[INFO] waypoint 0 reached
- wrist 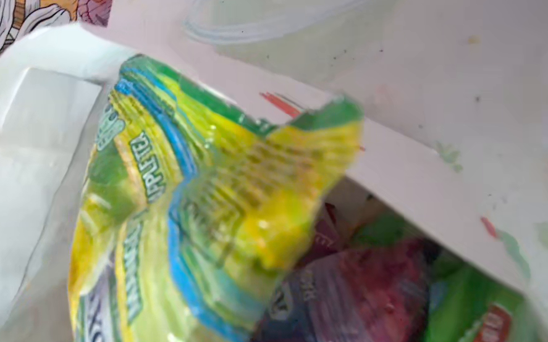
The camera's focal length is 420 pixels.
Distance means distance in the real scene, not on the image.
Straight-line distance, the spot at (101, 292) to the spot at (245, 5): 410 millimetres.
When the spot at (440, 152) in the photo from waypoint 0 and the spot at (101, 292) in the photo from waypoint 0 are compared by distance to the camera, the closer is the spot at (101, 292) in the photo from waypoint 0.
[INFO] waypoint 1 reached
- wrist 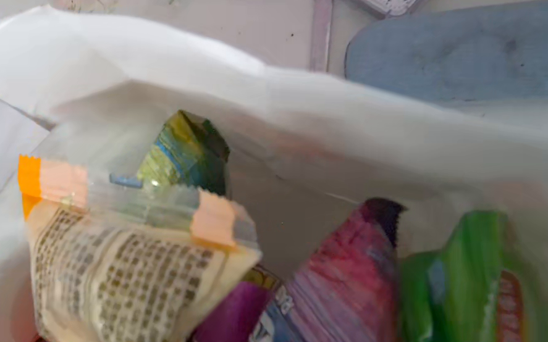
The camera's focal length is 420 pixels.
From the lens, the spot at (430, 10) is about 369 millimetres away.
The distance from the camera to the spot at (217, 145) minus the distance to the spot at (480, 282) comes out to 55 millimetres.
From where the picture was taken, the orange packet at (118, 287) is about 88 millimetres away.
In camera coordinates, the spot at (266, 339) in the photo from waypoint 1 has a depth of 135 millimetres.
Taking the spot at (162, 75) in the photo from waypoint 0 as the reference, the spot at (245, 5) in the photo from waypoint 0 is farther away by 328 millimetres.
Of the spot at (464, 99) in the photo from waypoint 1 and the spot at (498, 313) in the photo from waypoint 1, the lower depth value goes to the spot at (498, 313) in the photo from waypoint 1.
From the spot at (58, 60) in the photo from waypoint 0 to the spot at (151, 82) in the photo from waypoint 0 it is 61 millimetres.
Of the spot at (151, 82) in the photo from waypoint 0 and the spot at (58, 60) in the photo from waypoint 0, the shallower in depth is the spot at (151, 82) in the photo from waypoint 0.
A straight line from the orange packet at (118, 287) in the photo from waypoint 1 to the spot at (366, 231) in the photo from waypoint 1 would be 78 millimetres long.
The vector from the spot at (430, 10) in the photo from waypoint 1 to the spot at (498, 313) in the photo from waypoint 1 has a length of 285 millimetres.
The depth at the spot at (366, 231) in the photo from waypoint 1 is 139 millimetres.
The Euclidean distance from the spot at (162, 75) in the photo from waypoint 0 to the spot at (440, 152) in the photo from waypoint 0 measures 264 millimetres.
